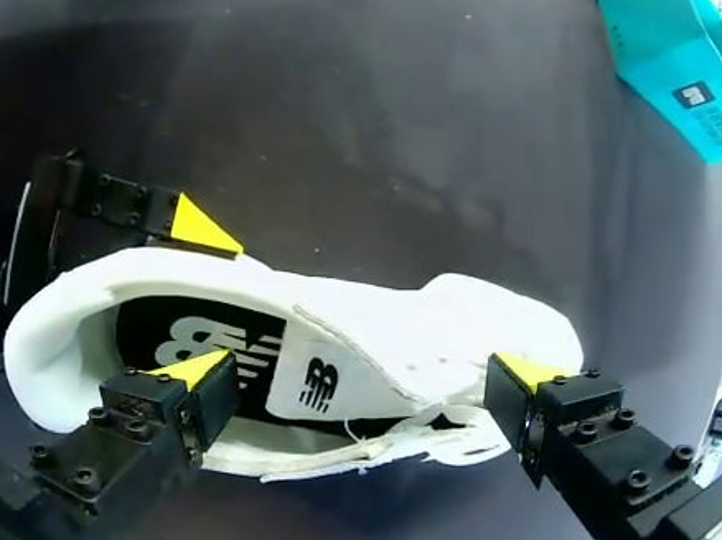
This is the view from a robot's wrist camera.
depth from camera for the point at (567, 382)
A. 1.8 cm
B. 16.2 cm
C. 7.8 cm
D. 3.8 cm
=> C.
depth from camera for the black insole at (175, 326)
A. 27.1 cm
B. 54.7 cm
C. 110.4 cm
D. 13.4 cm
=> D.
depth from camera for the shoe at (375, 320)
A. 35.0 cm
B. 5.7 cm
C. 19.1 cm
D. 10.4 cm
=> D.
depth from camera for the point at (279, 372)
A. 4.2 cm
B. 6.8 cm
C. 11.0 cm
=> C.
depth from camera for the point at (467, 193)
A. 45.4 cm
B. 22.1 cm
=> B.
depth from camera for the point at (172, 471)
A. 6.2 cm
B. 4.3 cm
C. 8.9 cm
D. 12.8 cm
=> A.
